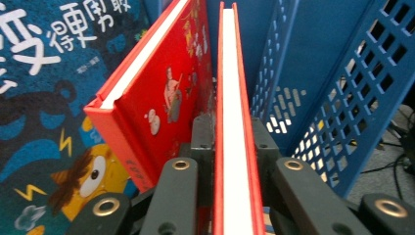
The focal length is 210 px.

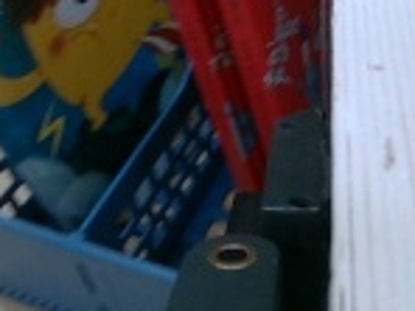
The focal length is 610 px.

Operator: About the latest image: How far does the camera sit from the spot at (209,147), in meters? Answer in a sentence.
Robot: Seen from the camera, the spot at (209,147) lies at a depth of 0.354 m.
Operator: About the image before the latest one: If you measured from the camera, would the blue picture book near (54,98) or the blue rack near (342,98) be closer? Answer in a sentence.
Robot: Of the blue picture book near (54,98) and the blue rack near (342,98), the one in front from the camera's view is the blue picture book.
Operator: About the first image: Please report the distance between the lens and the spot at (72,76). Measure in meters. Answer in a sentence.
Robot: The spot at (72,76) is at a depth of 0.155 m.
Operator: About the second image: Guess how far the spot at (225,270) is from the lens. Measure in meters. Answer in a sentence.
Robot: The depth of the spot at (225,270) is 0.077 m.
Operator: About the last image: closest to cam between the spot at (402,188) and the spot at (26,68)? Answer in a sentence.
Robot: Between the spot at (402,188) and the spot at (26,68), the one closer to the camera is the spot at (402,188).
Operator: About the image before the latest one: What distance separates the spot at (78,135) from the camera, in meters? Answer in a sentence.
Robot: Measured from the camera, the spot at (78,135) is 0.165 m away.
